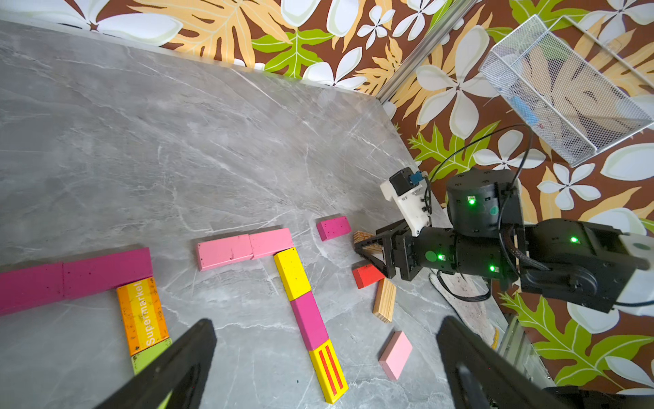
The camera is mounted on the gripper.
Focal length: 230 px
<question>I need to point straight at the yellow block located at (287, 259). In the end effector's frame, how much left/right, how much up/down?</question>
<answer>The alignment correction needed for the yellow block located at (287, 259) in the gripper's frame is 0.052 metres to the left and 0.120 metres down.</answer>
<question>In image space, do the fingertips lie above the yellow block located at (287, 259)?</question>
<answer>No.</answer>
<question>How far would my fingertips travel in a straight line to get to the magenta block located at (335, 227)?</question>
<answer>I'd put it at 0.293 metres.</answer>
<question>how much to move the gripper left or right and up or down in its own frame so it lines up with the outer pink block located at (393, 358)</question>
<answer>Move the gripper 0.102 metres to the right and 0.260 metres down.</answer>
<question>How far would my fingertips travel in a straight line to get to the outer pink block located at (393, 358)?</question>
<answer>I'd put it at 0.313 metres.</answer>
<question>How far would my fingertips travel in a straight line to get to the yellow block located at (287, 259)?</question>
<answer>I'd put it at 0.227 metres.</answer>
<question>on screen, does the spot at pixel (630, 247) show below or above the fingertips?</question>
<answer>In the image, the spot at pixel (630, 247) is above the fingertips.</answer>
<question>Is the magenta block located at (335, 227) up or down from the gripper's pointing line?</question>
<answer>For pointing at the magenta block located at (335, 227), the required vertical shift in the gripper frame is down.</answer>
